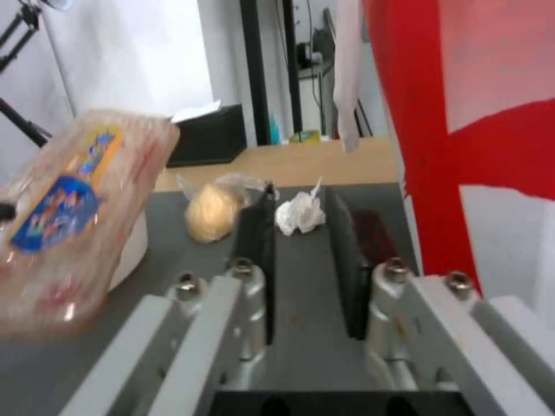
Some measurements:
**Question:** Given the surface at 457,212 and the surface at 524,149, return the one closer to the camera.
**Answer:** the surface at 524,149

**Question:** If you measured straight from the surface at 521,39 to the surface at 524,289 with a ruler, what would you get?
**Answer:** 7.7 centimeters

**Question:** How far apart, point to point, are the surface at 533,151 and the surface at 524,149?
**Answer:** 0.3 centimeters

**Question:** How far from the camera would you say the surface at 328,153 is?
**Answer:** 66.7 centimeters

